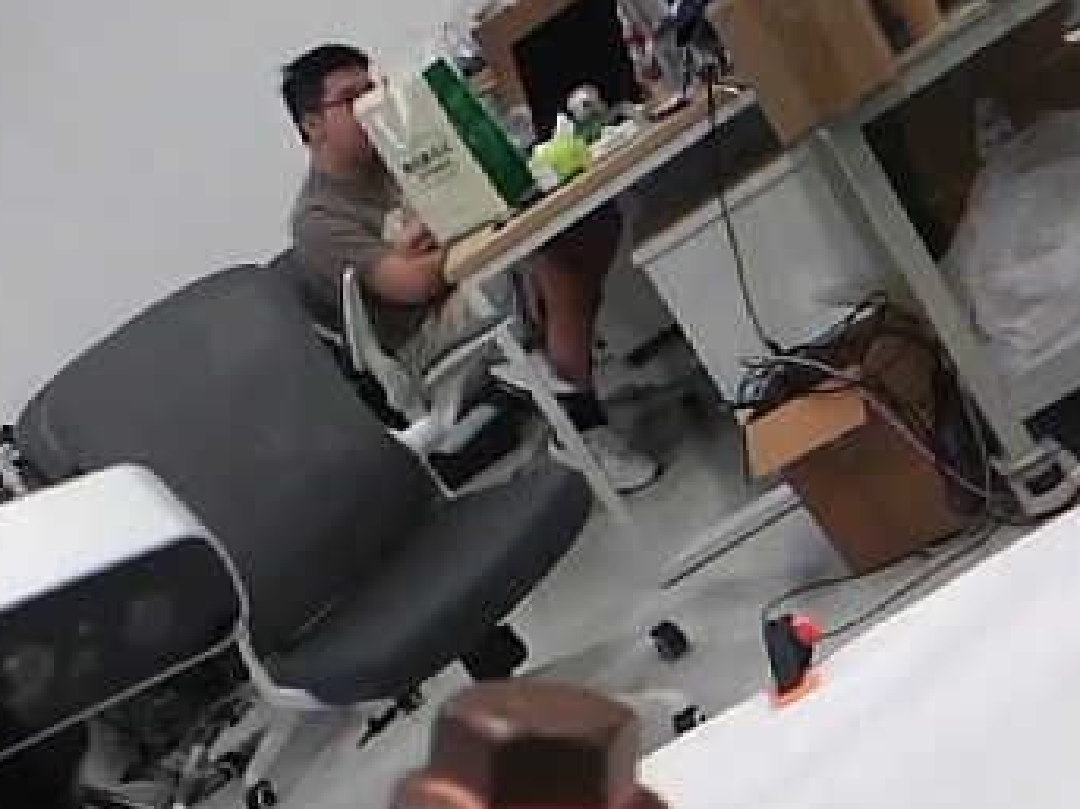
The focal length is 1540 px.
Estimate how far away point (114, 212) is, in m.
3.567
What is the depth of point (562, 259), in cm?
272.2
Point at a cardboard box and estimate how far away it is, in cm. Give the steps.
Pixel: (804, 36)
Edges: (740, 81), (868, 0)
Apparent size = √((868 − 740)² + (81 − 0)²) = 151 px
True size ≈ 17.1 cm
Depth = focal length × true size / apparent size = 1540 × 17.1 / 151 = 174.4 cm
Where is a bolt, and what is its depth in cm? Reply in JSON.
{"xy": [530, 769], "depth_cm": 9.9}
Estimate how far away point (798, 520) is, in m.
2.511
